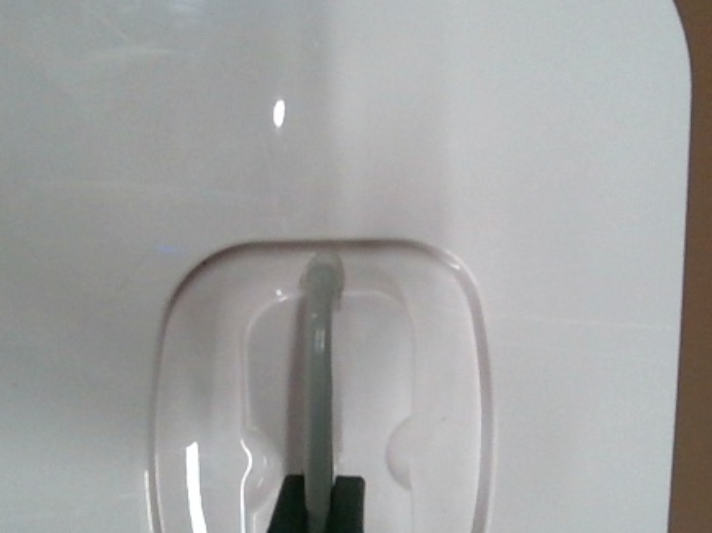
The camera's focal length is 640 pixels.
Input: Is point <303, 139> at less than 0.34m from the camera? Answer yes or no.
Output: yes
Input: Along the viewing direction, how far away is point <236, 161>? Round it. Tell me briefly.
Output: Depth: 0.16m.
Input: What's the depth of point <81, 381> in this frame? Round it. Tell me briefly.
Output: Around 0.16m.
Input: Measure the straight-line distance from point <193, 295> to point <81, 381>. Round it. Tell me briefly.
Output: It's about 0.04m.
